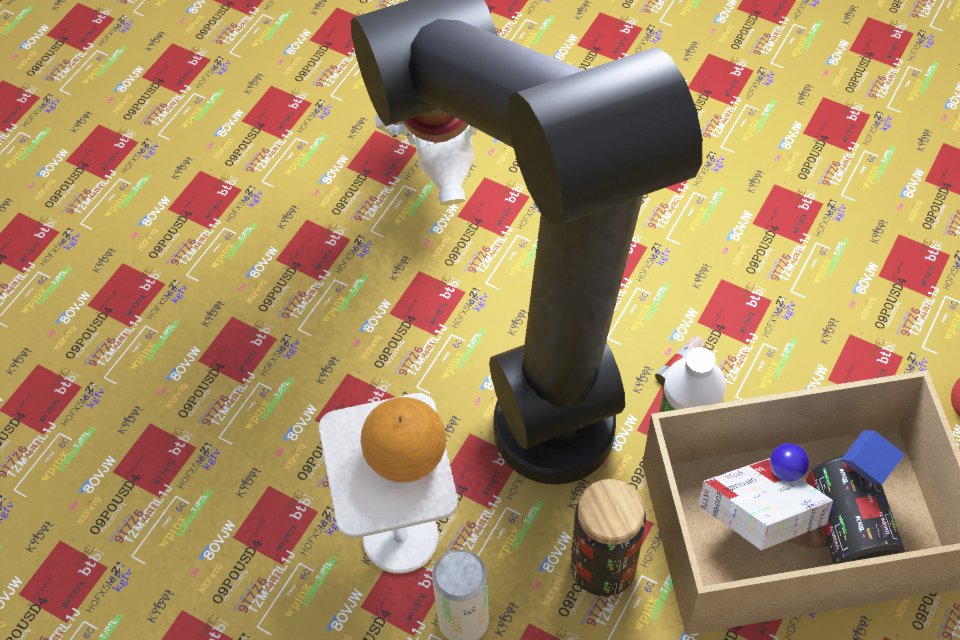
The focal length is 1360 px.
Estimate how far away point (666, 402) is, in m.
1.47
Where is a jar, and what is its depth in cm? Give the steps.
Pixel: (607, 537)
Endpoints: (573, 534), (641, 540)
Size in pixels = √((641 − 573)² + (540 − 534)²) = 68 px
True size ≈ 6.7 cm
Depth = focal length × true size ÷ size in pixels = 1360 × 6.7 ÷ 68 = 134.0 cm
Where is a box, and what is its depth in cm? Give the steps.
Pixel: (764, 504)
Endpoints: (722, 475), (806, 531)
Size in pixels = √((806 − 722)² + (531 − 475)²) = 101 px
True size ≈ 10.3 cm
Depth = focal length × true size ÷ size in pixels = 1360 × 10.3 ÷ 101 = 138.7 cm
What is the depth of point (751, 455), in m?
1.53
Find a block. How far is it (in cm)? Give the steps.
Pixel: (872, 457)
Endpoints: (854, 442), (891, 471)
Size in pixels = √((891 − 854)² + (471 − 442)²) = 47 px
True size ≈ 4.6 cm
Depth = focal length × true size ÷ size in pixels = 1360 × 4.6 ÷ 47 = 133.1 cm
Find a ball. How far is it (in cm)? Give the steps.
Pixel: (789, 462)
Endpoints: (770, 462), (808, 462)
Size in pixels = 808 − 770 = 38 px
True size ≈ 3.9 cm
Depth = focal length × true size ÷ size in pixels = 1360 × 3.9 ÷ 38 = 139.6 cm
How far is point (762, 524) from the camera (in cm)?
136.2
